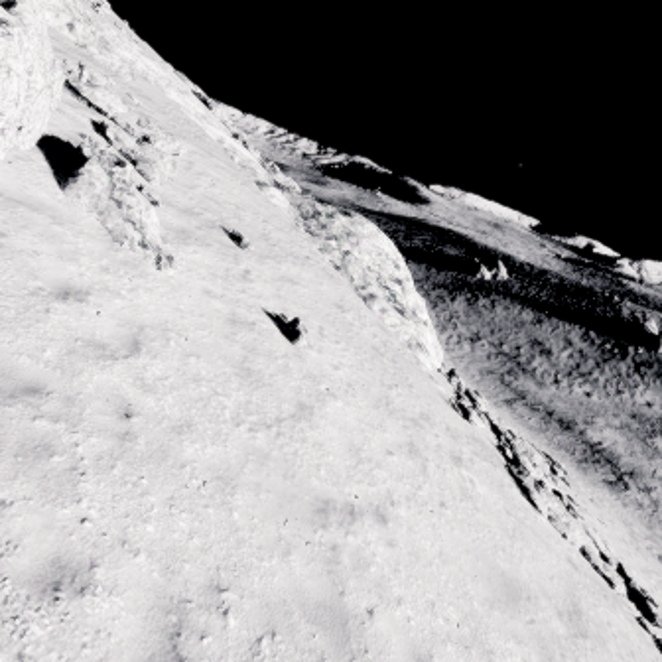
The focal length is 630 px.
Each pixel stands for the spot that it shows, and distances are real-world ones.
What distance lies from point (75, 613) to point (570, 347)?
253 ft

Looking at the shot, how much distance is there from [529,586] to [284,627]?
6.56m

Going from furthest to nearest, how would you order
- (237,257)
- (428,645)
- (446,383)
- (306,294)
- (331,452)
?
(446,383) > (306,294) > (237,257) > (331,452) > (428,645)

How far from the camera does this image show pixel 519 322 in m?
78.8

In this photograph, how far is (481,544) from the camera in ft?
37.8

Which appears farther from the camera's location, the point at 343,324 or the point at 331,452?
the point at 343,324

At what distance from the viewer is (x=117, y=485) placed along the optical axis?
6.26 m

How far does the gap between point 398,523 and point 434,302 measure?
6835 cm

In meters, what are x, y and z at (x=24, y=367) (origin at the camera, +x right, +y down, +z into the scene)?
(-3.25, 0.36, 6.55)

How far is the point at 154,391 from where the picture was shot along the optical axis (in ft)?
26.0

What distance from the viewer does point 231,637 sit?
5888mm

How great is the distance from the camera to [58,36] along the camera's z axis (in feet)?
60.7

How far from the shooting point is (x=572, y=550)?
17.1 m

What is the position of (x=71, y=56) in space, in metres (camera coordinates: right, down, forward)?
(-7.95, -8.42, 17.75)

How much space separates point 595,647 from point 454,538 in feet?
11.2

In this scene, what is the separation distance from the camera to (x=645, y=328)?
8164 centimetres

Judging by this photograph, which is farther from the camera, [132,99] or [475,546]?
[132,99]

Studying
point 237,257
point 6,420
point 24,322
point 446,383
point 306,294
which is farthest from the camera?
point 446,383

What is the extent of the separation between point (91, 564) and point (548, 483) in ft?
68.9

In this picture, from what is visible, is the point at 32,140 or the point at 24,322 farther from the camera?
the point at 32,140

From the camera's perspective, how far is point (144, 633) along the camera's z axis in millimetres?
5302

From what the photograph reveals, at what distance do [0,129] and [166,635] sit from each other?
7.68 m

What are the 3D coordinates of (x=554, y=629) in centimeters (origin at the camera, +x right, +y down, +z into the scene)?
(342, 452, 1092)
